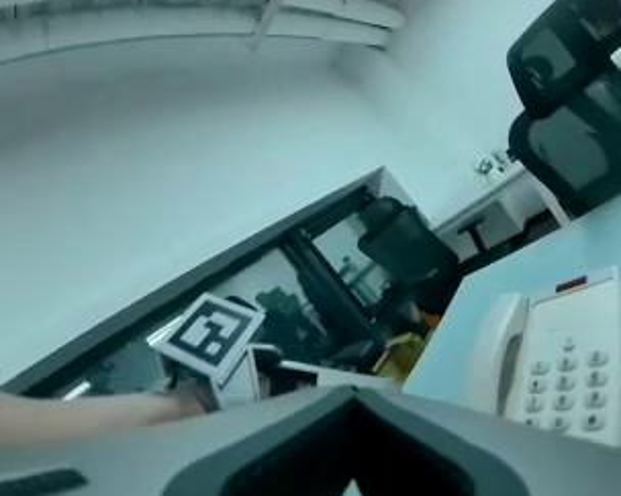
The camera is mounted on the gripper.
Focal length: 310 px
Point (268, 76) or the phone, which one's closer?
the phone
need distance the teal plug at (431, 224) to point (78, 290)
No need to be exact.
not in frame
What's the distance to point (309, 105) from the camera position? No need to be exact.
about 8 ft
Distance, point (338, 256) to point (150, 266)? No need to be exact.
about 4 ft
